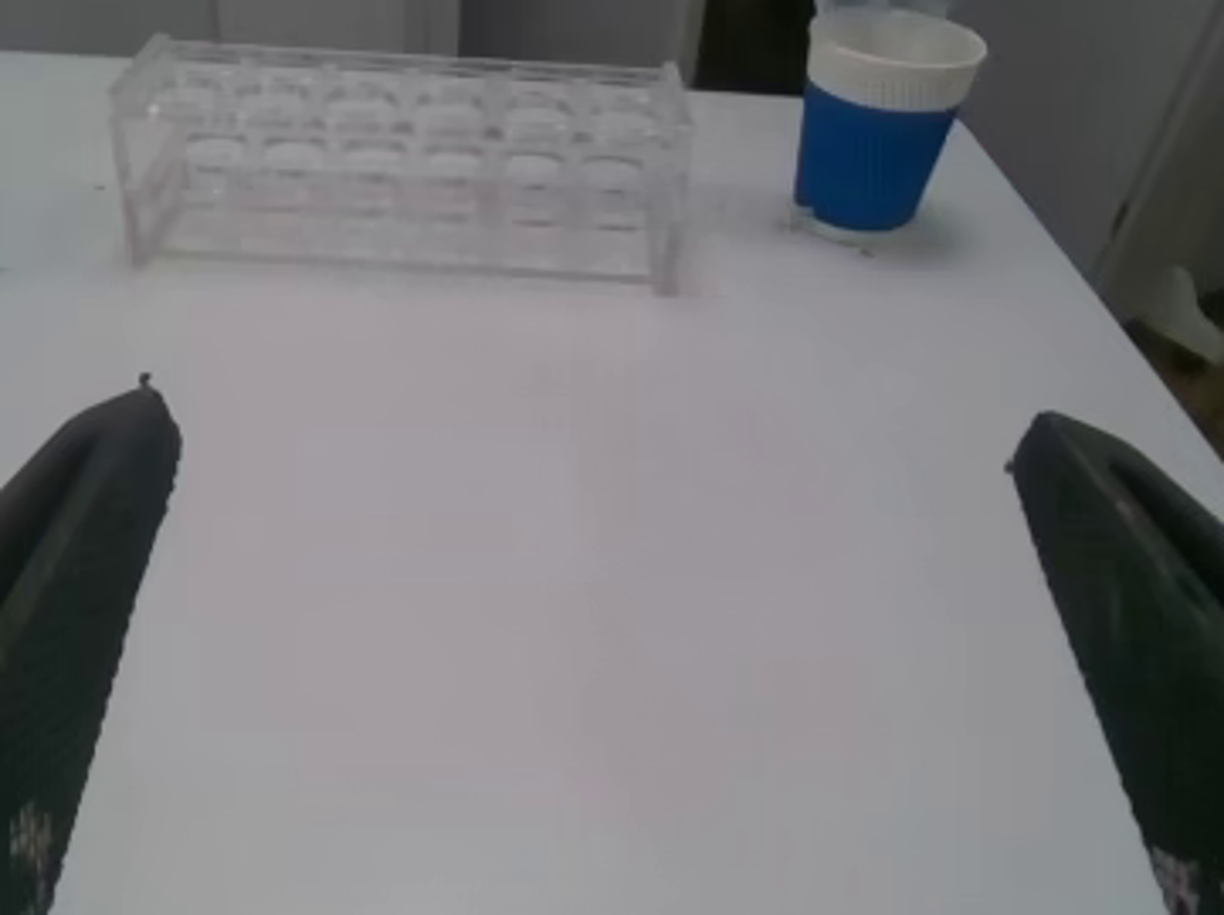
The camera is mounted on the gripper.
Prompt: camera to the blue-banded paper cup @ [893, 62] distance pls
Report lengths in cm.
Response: 46.2 centimetres

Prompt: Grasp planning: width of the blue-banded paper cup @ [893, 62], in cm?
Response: 6.2 centimetres

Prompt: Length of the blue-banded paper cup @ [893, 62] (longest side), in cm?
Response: 10.0 centimetres

